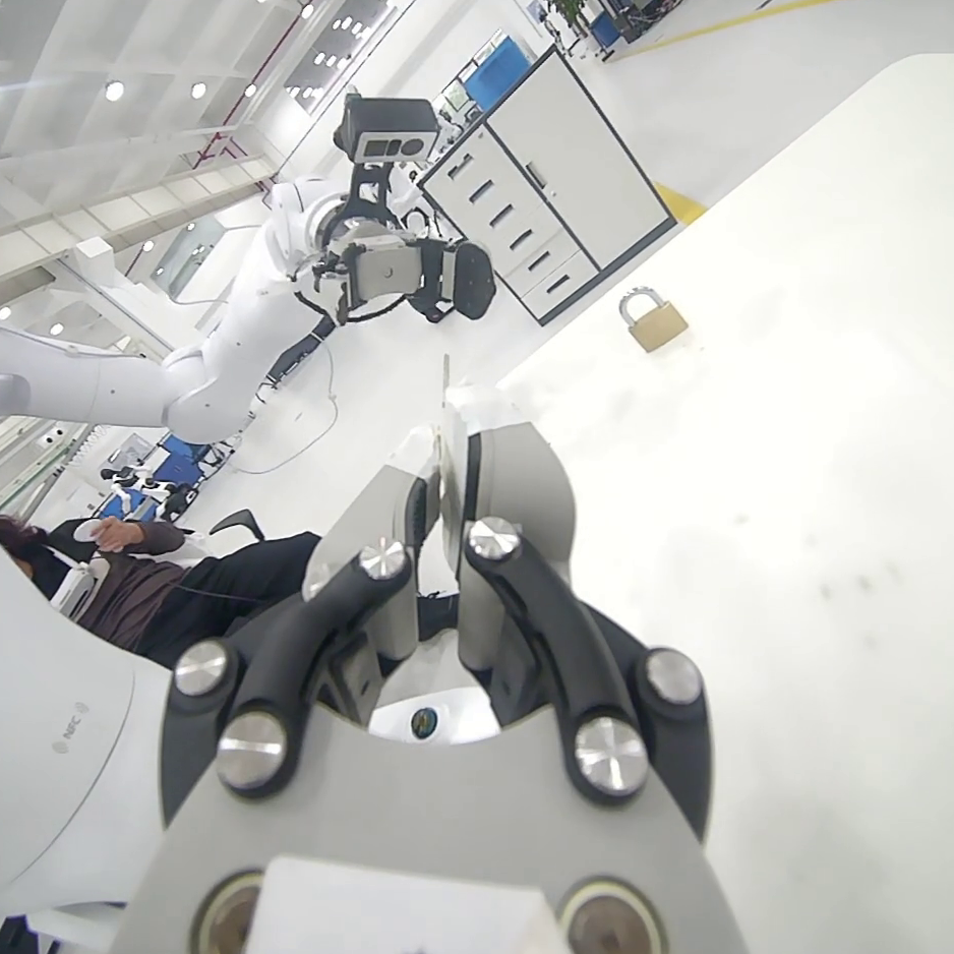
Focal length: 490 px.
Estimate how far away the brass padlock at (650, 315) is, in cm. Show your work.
Actual size: about 4.3 cm
Endpoints: (630, 330), (669, 302)
Apparent size = sqrt((669 - 630)^2 + (330 - 302)^2) = 48 px
Depth = focal length * actual size / apparent size = 490 * 4.3 / 48 = 43.9 cm
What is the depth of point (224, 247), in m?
5.707
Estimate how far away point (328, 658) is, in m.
0.073
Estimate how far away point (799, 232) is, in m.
0.420
